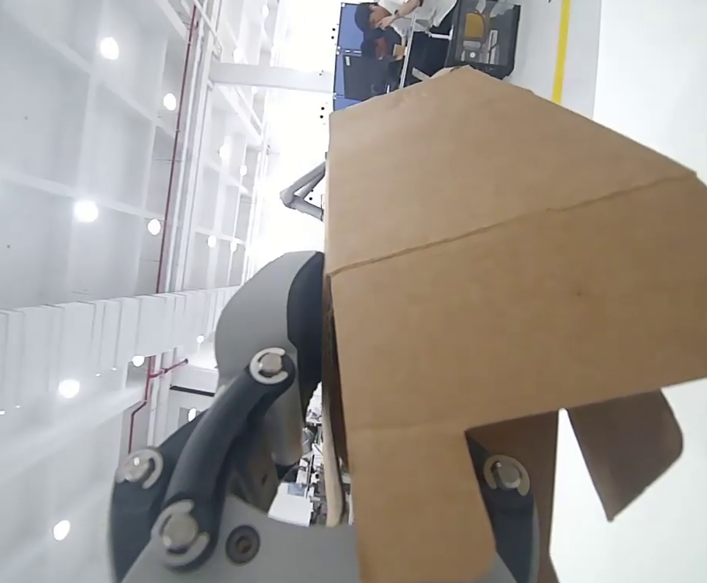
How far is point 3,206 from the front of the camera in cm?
323.7

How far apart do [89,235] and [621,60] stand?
527.9 cm

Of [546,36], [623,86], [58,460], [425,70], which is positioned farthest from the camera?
[58,460]

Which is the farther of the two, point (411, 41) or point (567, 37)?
point (411, 41)

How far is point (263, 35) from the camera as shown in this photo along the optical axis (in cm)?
664.7

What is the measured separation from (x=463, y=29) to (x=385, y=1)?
682mm

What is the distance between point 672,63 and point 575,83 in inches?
68.77

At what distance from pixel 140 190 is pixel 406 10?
13.461 feet

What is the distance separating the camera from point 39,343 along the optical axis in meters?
3.31

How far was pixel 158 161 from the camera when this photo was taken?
17.649 ft

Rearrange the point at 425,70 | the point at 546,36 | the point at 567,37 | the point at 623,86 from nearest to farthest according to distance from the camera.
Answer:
the point at 623,86
the point at 567,37
the point at 546,36
the point at 425,70

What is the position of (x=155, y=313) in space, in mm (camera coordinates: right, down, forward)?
(-2689, 303, 4811)

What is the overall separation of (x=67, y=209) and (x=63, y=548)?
443.6 cm

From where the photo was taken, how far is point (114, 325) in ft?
13.61

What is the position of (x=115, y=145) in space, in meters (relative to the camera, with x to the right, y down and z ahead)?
(-3.091, -1.904, 4.461)

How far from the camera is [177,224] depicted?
18.777 feet

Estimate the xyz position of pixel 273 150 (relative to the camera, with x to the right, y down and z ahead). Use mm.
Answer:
(-1551, -2751, 7046)

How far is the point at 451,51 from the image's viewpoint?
8.427ft

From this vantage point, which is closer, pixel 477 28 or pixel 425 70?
pixel 477 28

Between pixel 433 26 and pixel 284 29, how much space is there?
5.14 m

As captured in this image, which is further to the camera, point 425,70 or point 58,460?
point 58,460

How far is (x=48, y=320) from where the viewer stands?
3343 millimetres

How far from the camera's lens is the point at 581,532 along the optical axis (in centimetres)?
37.0
